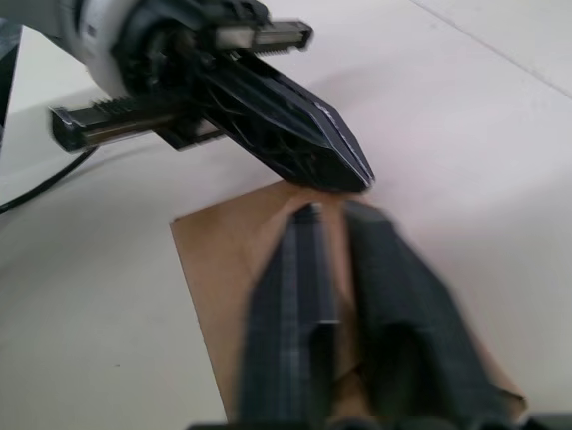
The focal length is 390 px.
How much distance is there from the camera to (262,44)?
0.162 meters

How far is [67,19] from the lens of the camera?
15.5 cm

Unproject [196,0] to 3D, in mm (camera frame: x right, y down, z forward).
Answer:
(-30, -72, 129)

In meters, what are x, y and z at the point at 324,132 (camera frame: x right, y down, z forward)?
(0.013, -0.027, 0.126)

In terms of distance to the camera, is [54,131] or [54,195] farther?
[54,195]

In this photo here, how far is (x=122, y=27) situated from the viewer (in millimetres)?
137

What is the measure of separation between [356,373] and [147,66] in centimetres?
12.7

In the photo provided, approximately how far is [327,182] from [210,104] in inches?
2.04

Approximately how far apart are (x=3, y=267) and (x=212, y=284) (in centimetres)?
17.3

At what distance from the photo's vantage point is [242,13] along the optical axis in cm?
14.4

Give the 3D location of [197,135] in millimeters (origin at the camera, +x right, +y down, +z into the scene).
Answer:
(-37, -33, 162)

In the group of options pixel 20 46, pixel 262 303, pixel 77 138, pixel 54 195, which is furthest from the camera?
pixel 20 46

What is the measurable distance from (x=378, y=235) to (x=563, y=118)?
8.46 inches

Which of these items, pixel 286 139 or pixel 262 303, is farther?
pixel 286 139

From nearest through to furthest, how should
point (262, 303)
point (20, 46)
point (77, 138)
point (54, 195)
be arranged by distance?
point (262, 303), point (77, 138), point (54, 195), point (20, 46)

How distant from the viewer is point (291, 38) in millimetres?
177

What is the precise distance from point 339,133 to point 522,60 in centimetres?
21.2

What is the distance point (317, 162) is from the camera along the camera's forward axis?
0.130m

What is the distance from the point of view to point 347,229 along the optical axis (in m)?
0.082

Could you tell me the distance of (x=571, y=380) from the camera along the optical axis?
0.140 meters

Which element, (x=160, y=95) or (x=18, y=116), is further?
(x=18, y=116)

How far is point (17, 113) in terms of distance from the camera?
33.1 cm

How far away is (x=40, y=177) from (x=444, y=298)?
0.289m
